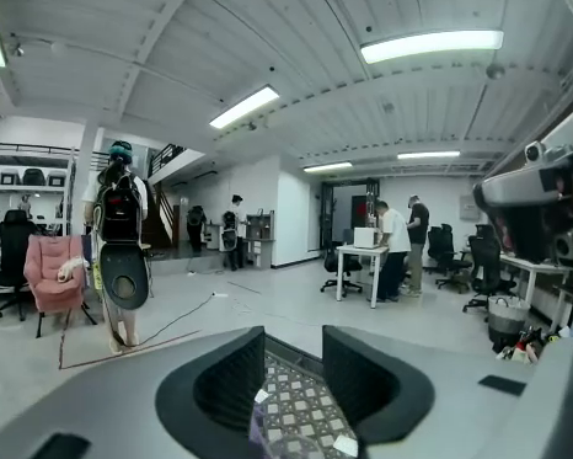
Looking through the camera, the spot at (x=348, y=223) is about 5.66m away.
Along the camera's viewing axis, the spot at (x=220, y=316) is 1.92m out.
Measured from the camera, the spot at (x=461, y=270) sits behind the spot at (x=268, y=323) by 0.77m.
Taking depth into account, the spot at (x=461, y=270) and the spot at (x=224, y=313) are 4.06m apart.
